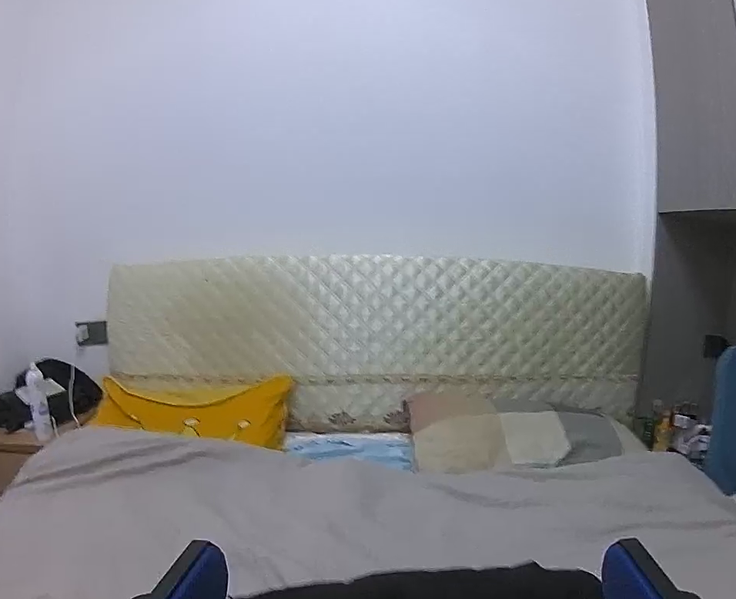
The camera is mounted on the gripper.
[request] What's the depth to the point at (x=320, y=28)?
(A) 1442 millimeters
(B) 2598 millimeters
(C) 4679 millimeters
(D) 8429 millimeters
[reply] (A) 1442 millimeters
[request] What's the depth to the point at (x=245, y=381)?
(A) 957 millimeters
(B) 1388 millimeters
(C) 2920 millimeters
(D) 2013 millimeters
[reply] (B) 1388 millimeters
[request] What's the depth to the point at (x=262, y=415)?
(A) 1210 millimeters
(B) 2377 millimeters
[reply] (A) 1210 millimeters
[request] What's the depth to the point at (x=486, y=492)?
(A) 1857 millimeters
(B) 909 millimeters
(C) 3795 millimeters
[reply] (B) 909 millimeters
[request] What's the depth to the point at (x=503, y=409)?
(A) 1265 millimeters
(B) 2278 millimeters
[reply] (A) 1265 millimeters
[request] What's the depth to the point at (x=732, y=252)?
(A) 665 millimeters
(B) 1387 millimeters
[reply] (B) 1387 millimeters
